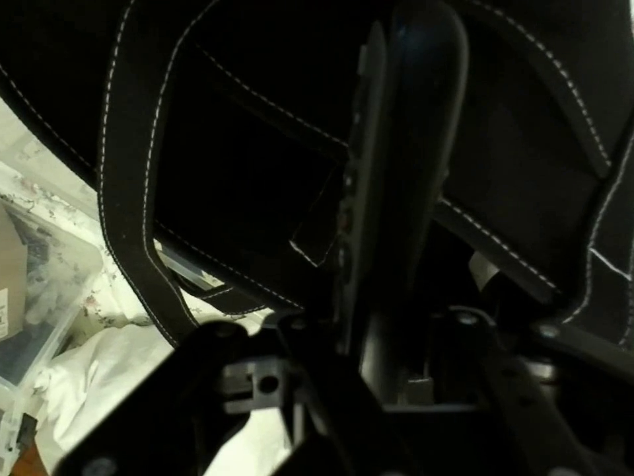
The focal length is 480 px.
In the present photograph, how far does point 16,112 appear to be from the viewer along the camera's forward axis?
24.1 centimetres

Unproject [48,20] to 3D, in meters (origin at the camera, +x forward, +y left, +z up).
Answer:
(0.245, 0.141, 0.115)

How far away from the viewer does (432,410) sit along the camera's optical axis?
3.88 inches

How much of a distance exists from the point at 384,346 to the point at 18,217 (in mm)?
759

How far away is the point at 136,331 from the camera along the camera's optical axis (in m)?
0.787

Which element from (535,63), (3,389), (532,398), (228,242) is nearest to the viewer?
(532,398)

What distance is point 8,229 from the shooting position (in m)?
0.701

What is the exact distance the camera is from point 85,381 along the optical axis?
0.729m

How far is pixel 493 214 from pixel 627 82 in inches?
4.39

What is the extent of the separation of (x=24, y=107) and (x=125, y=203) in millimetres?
70

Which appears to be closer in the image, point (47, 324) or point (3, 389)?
point (3, 389)

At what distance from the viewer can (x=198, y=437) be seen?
10.7 cm

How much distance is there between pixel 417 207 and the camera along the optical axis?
0.131 meters

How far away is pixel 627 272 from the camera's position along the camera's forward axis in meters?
0.241

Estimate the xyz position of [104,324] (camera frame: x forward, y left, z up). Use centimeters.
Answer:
(86.7, 39.3, -16.1)

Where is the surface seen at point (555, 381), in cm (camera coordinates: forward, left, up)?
(9.9, -4.6, -2.8)

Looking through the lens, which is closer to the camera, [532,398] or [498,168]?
[532,398]

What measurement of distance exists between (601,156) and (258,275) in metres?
0.188

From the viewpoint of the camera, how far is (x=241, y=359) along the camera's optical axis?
0.119 m

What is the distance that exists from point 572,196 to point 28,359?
674 millimetres

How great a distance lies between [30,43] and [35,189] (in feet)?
1.753

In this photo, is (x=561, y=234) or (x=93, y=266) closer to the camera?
(x=561, y=234)

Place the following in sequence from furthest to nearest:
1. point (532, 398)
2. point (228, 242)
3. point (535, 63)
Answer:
point (228, 242) > point (535, 63) > point (532, 398)
